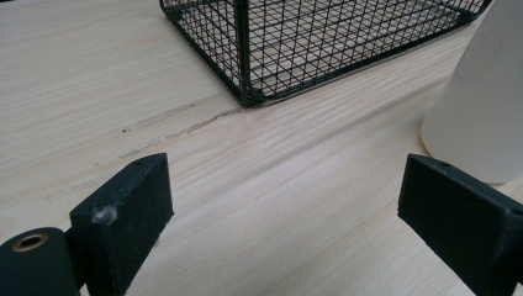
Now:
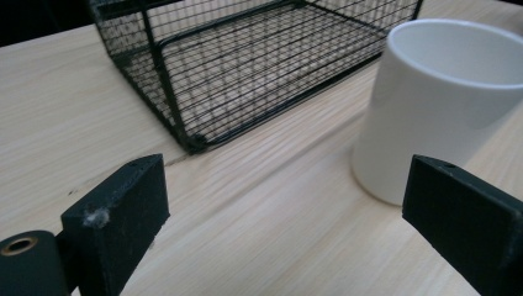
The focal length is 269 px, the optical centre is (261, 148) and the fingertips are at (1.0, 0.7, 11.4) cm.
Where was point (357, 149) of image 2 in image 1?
[426, 121]
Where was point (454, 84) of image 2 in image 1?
out of view
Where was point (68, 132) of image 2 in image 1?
[120, 75]
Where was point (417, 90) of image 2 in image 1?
out of view
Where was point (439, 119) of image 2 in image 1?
out of view
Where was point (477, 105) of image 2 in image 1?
out of view
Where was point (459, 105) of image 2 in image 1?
out of view
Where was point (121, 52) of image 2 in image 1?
[174, 5]
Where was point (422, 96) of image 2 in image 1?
out of view
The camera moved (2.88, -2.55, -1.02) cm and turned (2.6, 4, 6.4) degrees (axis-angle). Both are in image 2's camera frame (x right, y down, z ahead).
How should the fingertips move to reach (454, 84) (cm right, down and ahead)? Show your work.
In image 1: out of view, so can't triangulate
Depth ≈ 11.4 cm
Right of the camera = (x - centre x) * depth / focal length = (454 - 261) * 11.4 / 269 = 8.2 cm
Down from the camera = (y - centre y) * depth / focal length = (84 - 148) * 11.4 / 269 = -2.7 cm
From the fingertips = (right, down, depth) - fingertips = (8.2, -2.7, 11.4) - (1.0, 0.7, 11.4) = (7.2, -3.4, 0.0) cm
If I closed now, would that point be between the fingertips? no
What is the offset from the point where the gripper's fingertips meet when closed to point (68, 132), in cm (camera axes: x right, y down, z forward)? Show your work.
In image 1: (120, 75)
Lens distortion: small
With the camera's turn undone = (120, 75) rotated by (-2.6, -4, -6.4) degrees = (90, 103)
Shift in y = 103 - 132 = -29 px
Pixels from centre = 103 - 148 = -45 px
Depth = (focal length * move down - pixels from centre * move ahead) / shift = (269 * (-2.55) - (-45) * (-1.02)) / (-29) = (-685.95 - 45.9) / (-29) = -731.85 / (-29) = 25.2 cm
Right of the camera ≈ -18.3 cm
Down from the camera ≈ -1.5 cm
From the fingertips = (right, down, depth) - fingertips = (-18.3, -1.5, 25.2) - (1.0, 0.7, 11.4) = (-19.3, -2.2, 13.8) cm
If I closed now, would that point be between the fingertips? no
